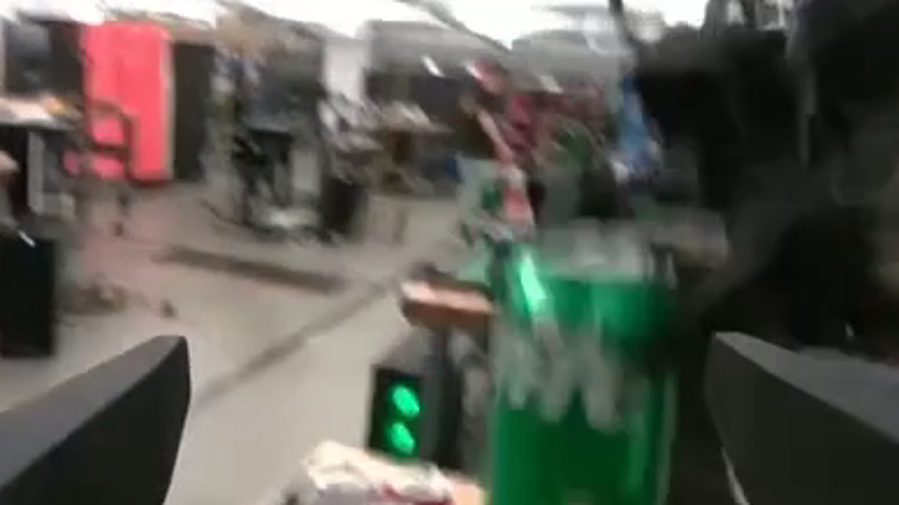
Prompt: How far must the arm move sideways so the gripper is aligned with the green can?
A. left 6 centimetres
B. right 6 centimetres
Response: B

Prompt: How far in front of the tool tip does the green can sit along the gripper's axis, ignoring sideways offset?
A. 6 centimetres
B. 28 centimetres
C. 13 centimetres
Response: C

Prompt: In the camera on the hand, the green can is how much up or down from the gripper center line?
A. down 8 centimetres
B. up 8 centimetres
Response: A

